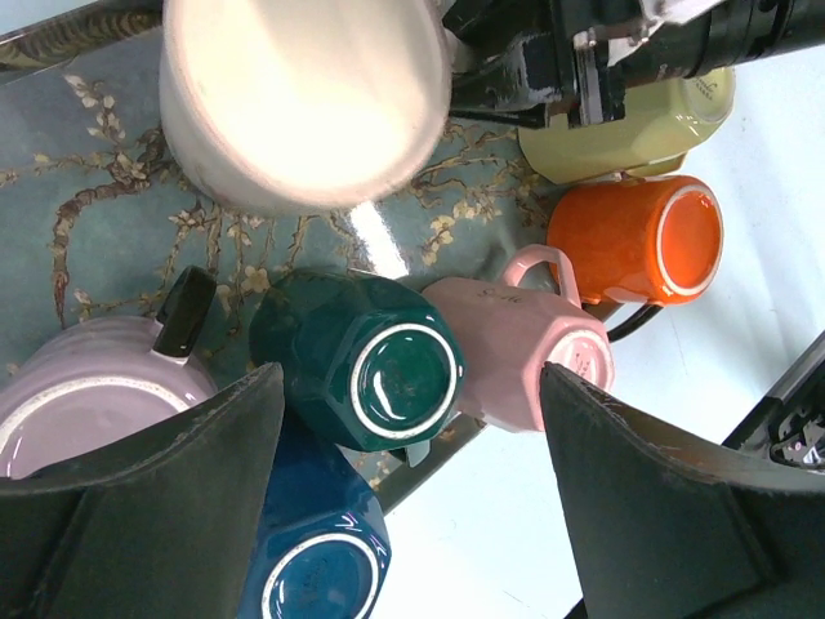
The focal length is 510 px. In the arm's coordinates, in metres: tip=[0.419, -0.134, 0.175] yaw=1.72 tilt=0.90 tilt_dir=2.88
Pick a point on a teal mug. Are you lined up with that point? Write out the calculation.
Teal mug: pixel (368, 353)
Going straight down, the gripper lands at: (358, 352)
Gap right in the picture ≈ 0.004 m
Gap up in the picture ≈ -0.002 m
Picture right, in the arm's axes = (cos(yaw), sin(yaw)) = (cos(1.72), sin(1.72)) = (-0.149, 0.989)
Picture up, in the arm's axes = (-sin(yaw), cos(yaw)) = (-0.989, -0.149)
Move = gap right × picture right + gap up × picture up = 0.004 × (-0.149, 0.989) + (-0.002) × (-0.989, -0.149) = (0.001, 0.004) m
New position = tip + move = (0.419, -0.134) + (0.001, 0.004) = (0.420, -0.130) m
Length of the move = √(0.001² + 0.004²) = 0.004 m
Lined up (within 0.02 m)? 0.004 < 0.02, so yes
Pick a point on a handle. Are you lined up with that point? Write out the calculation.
Handle: pixel (184, 310)
Going straight down, the gripper lands at: (358, 352)
Gap right in the picture ≈ -0.058 m
Gap up in the picture ≈ 0.015 m
Picture right, in the arm's axes = (cos(yaw), sin(yaw)) = (cos(1.72), sin(1.72)) = (-0.149, 0.989)
Picture up, in the arm's axes = (-sin(yaw), cos(yaw)) = (-0.989, -0.149)
Move = gap right × picture right + gap up × picture up = -0.058 × (-0.149, 0.989) + 0.015 × (-0.989, -0.149) = (-0.006, -0.060) m
New position = tip + move = (0.419, -0.134) + (-0.006, -0.060) = (0.413, -0.194) m
Length of the move = √((-0.006)² + (-0.060)²) = 0.060 m
Lined up (within 0.02 m)? 0.060 ≥ 0.02, so no
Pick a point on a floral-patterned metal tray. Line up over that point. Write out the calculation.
Floral-patterned metal tray: pixel (105, 219)
Going straight down, the gripper lands at: (358, 352)
Gap right in the picture ≈ -0.091 m
Gap up in the picture ≈ 0.057 m
Picture right, in the arm's axes = (cos(yaw), sin(yaw)) = (cos(1.72), sin(1.72)) = (-0.149, 0.989)
Picture up, in the arm's axes = (-sin(yaw), cos(yaw)) = (-0.989, -0.149)
Move = gap right × picture right + gap up × picture up = -0.091 × (-0.149, 0.989) + 0.057 × (-0.989, -0.149) = (-0.043, -0.098) m
New position = tip + move = (0.419, -0.134) + (-0.043, -0.098) = (0.376, -0.232) m
Length of the move = √((-0.043)² + (-0.098)²) = 0.107 m
Lined up before moving (within 0.02 m)? 0.107 ≥ 0.02, so no
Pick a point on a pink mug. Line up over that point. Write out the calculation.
Pink mug: pixel (511, 329)
Going straight down, the gripper lands at: (358, 352)
Gap right in the picture ≈ 0.087 m
Gap up in the picture ≈ 0.001 m
Picture right, in the arm's axes = (cos(yaw), sin(yaw)) = (cos(1.72), sin(1.72)) = (-0.149, 0.989)
Picture up, in the arm's axes = (-sin(yaw), cos(yaw)) = (-0.989, -0.149)
Move = gap right × picture right + gap up × picture up = 0.087 × (-0.149, 0.989) + 0.001 × (-0.989, -0.149) = (-0.014, 0.086) m
New position = tip + move = (0.419, -0.134) + (-0.014, 0.086) = (0.405, -0.048) m
Length of the move = √((-0.014)² + 0.086²) = 0.087 m
Lined up before moving (within 0.02 m)? 0.087 ≥ 0.02, so no
